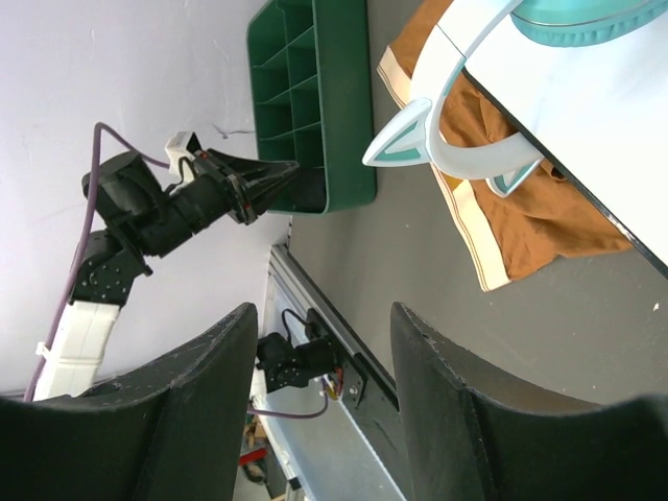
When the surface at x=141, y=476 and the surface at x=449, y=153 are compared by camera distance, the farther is the surface at x=449, y=153.
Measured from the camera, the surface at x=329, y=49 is 0.50 m away.
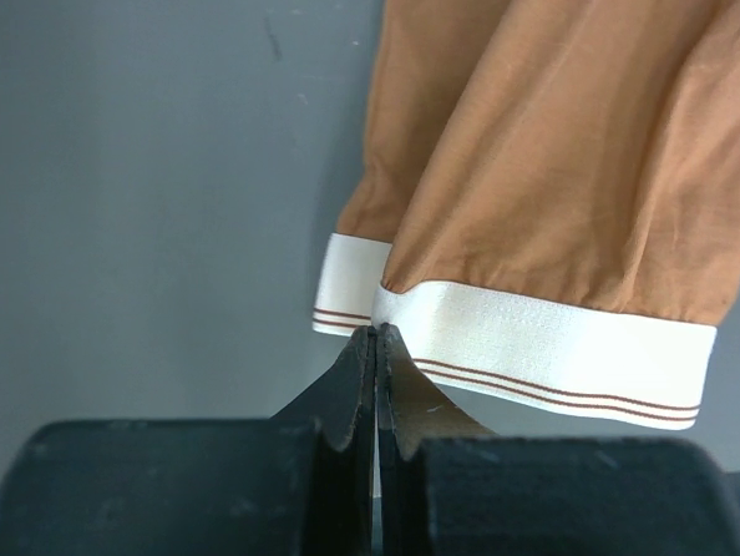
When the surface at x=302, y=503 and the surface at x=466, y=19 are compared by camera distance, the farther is the surface at x=466, y=19.
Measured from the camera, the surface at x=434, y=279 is 0.17 m away.
